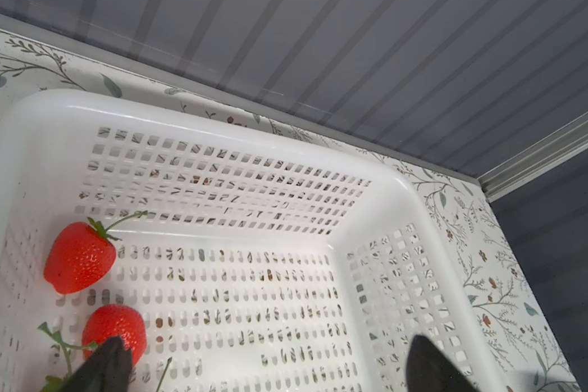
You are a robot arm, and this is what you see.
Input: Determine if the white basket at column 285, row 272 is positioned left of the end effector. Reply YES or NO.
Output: NO.
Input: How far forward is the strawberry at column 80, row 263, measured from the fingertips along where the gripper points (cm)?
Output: 12.3 centimetres.
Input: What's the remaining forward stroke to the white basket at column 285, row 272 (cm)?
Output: 20.9 centimetres.
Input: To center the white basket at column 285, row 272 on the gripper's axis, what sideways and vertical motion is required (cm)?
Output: Right by 2.0 centimetres, down by 18.3 centimetres.
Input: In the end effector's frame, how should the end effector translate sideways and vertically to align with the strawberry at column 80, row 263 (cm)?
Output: Left by 12.0 centimetres, down by 8.9 centimetres.
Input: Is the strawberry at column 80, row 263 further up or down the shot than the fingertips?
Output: Up.
